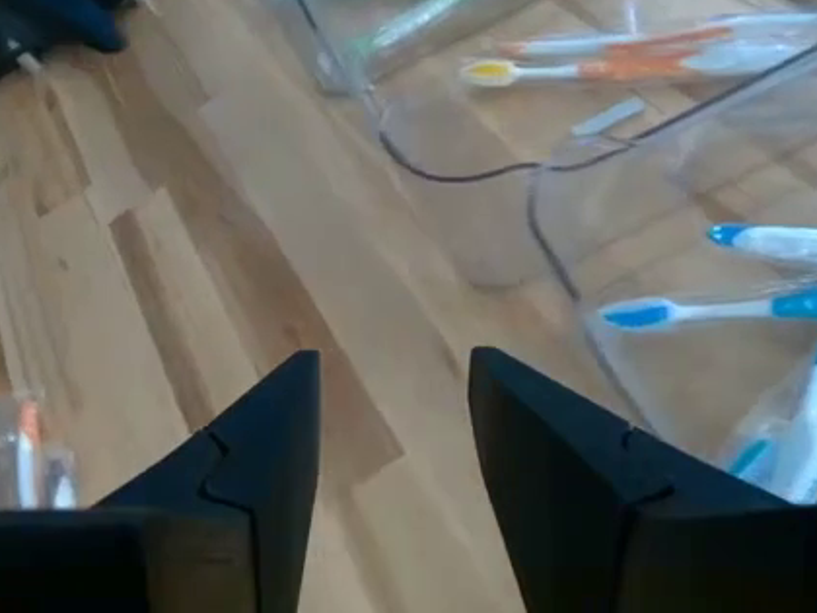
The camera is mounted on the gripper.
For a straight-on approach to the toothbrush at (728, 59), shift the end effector 179 millimeters to the right and 41 millimeters up.
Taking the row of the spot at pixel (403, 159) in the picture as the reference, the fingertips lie below it.
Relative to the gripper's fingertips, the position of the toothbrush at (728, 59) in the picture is higher.
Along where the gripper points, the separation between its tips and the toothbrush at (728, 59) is 230 millimeters.
